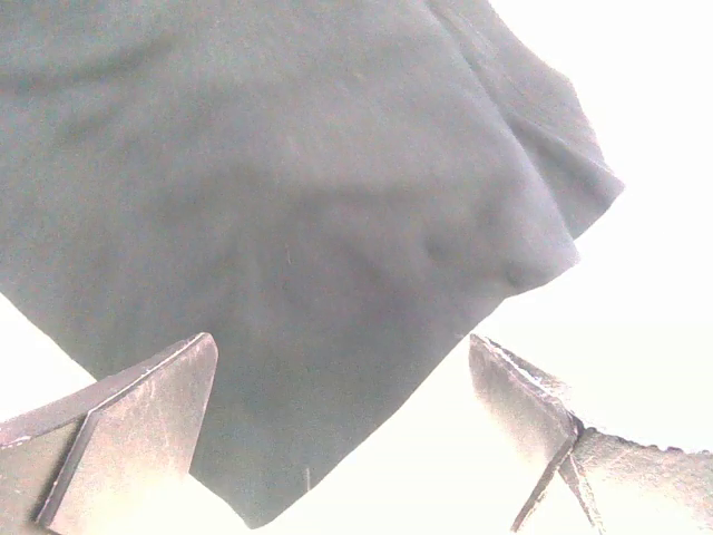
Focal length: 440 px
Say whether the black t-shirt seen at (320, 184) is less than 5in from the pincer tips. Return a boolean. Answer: True
